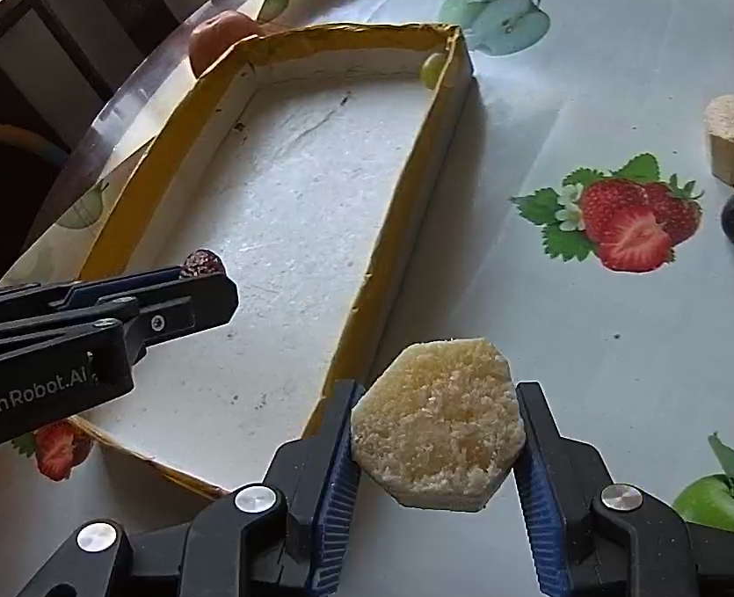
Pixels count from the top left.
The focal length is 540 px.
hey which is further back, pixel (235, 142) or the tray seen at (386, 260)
pixel (235, 142)
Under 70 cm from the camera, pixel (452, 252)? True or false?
true
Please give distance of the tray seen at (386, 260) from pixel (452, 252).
4.5 cm
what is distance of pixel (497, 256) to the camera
25.5 cm
